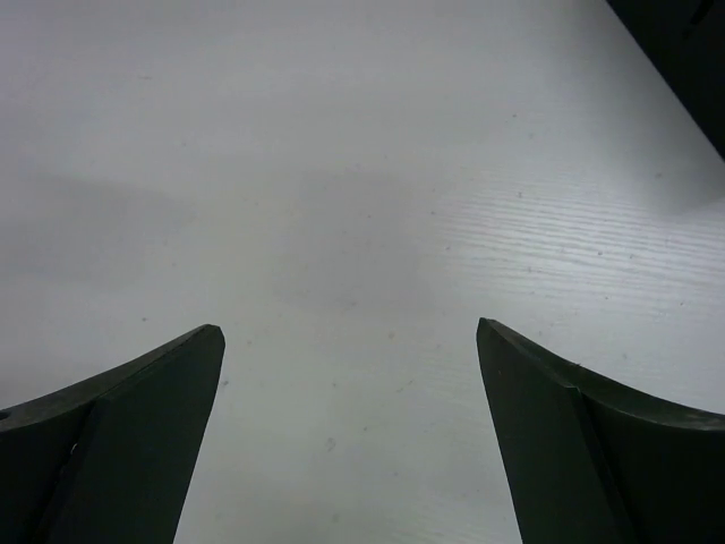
more remote of the spot at pixel (479, 515) and the spot at pixel (235, 220): the spot at pixel (235, 220)
Euclidean the spot at pixel (479, 515)–the spot at pixel (17, 286): 406 mm
distance from camera to the spot at pixel (334, 266): 322 mm
camera-nearest of the spot at pixel (17, 286) and the spot at pixel (17, 417): the spot at pixel (17, 417)
